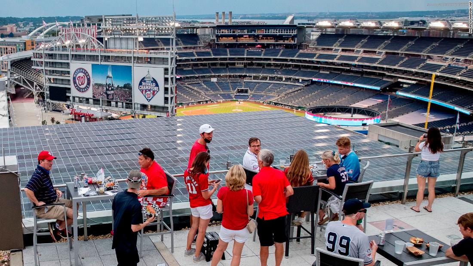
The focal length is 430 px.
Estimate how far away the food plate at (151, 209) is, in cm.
712.5
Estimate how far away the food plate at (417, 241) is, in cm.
629.3
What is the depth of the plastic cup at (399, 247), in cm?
603.1
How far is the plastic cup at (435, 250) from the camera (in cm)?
599.2
